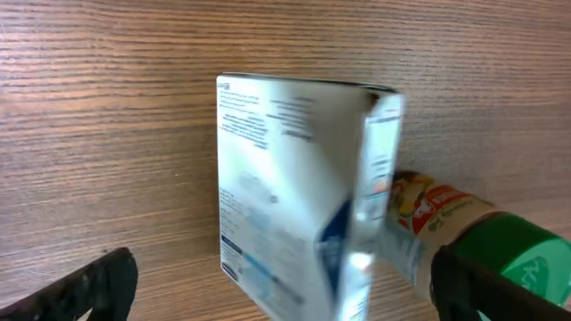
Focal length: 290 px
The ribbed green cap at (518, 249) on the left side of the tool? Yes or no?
No.
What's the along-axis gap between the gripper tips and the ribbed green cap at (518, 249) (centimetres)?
2.4 centimetres.
